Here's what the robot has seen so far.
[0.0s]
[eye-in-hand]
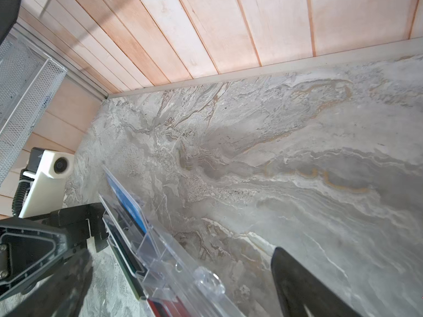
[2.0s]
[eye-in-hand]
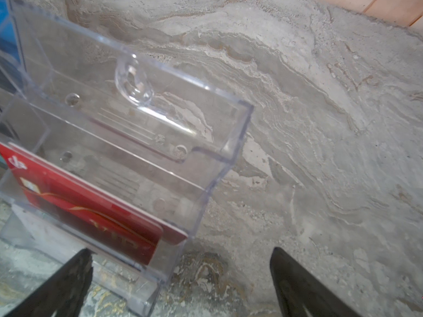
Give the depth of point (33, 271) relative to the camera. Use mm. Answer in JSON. {"estimate_mm": 113}
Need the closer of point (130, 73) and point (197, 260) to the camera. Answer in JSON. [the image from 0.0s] {"estimate": "point (197, 260)"}
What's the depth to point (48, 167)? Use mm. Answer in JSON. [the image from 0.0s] {"estimate_mm": 199}
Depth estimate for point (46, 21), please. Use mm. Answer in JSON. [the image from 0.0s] {"estimate_mm": 371}
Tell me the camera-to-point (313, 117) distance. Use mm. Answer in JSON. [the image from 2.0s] {"estimate_mm": 202}
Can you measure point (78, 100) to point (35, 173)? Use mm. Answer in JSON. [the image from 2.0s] {"estimate_mm": 103}
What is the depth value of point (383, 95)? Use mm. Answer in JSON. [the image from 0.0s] {"estimate_mm": 187}
